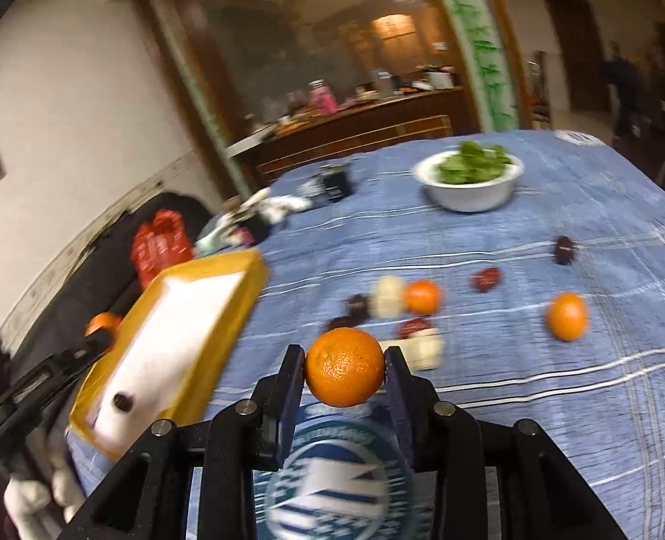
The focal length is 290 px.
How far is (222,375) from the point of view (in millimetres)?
271

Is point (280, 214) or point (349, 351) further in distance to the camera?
point (280, 214)

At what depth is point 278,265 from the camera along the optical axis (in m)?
0.41

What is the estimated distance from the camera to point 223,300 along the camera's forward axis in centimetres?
38.3

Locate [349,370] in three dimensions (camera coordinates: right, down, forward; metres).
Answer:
(0.007, 0.039, 0.106)

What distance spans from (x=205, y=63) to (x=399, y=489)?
1815 millimetres

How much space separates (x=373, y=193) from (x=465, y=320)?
310mm

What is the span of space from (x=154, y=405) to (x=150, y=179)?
1.60 m

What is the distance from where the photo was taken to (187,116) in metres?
1.37

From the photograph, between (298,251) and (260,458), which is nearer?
(260,458)

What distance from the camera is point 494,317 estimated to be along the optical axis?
0.21 meters

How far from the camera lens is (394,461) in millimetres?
153

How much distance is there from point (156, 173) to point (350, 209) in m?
1.56

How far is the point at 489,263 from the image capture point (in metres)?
0.26

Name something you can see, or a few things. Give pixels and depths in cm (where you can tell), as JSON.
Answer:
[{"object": "box", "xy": [183, 326], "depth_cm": 36.7}, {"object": "dark fruit", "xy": [123, 400], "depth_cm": 25.5}, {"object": "blue checked cloth", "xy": [578, 400]}]

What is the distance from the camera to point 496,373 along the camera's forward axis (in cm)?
17.2

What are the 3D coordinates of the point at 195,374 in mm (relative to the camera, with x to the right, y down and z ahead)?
(-130, 97, 235)

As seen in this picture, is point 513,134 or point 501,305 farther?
point 513,134
